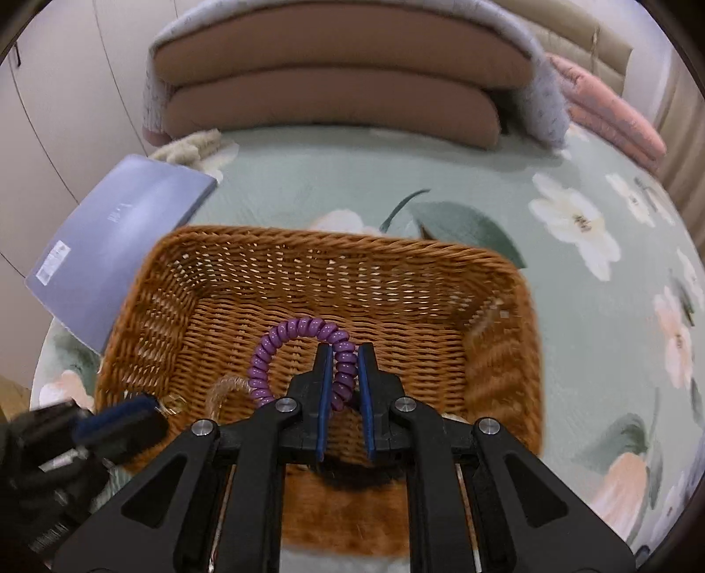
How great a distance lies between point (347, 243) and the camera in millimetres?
181

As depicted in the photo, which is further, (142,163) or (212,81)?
(212,81)

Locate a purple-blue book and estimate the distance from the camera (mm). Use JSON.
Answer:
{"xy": [119, 247], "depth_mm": 232}

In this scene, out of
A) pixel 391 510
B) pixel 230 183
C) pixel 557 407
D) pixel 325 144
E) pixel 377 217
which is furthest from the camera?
pixel 325 144

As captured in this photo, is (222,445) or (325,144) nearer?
(222,445)

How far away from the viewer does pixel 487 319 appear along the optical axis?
0.585ft

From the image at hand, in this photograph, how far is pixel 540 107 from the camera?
12.11 inches

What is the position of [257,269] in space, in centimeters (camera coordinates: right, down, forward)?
(-6.6, -1.0, 20.1)

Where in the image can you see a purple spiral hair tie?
[291, 337]

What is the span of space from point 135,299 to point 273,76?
0.375 metres

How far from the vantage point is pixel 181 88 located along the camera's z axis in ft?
1.152

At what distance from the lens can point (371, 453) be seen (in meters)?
0.066

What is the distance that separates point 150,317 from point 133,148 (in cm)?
119.5

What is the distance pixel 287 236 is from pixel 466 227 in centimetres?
20.0

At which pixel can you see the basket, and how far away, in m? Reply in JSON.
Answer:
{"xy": [507, 353], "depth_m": 0.153}

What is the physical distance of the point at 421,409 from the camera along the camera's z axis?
0.253 ft

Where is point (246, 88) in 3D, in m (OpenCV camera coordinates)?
(-0.158, -0.314, 0.337)

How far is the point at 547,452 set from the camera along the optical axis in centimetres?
14.8

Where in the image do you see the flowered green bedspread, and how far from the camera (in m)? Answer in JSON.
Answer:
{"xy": [573, 265], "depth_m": 0.248}

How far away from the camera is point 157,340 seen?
179 mm

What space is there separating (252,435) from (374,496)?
0.420 feet
